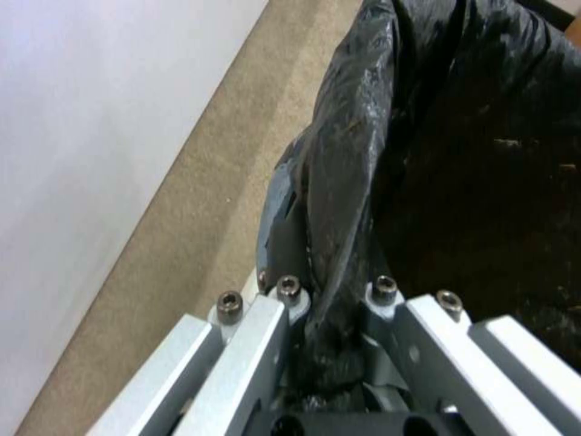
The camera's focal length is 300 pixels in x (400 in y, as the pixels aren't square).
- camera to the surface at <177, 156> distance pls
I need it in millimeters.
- 593 mm
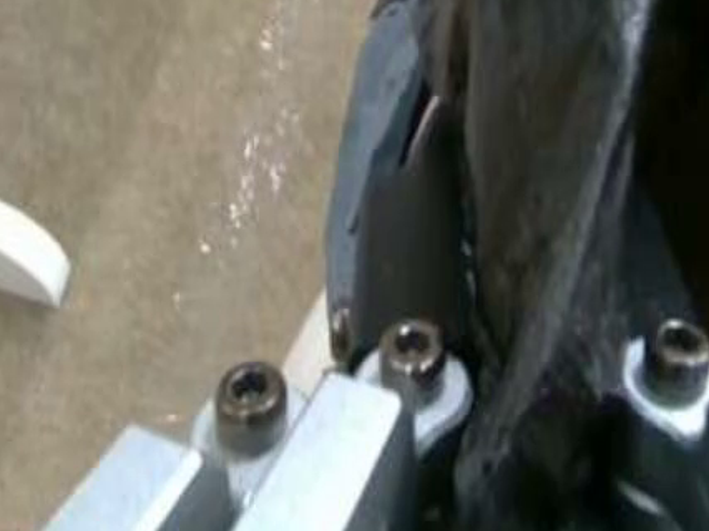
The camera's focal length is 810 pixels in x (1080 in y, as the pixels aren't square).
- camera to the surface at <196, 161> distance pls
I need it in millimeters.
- 631 mm
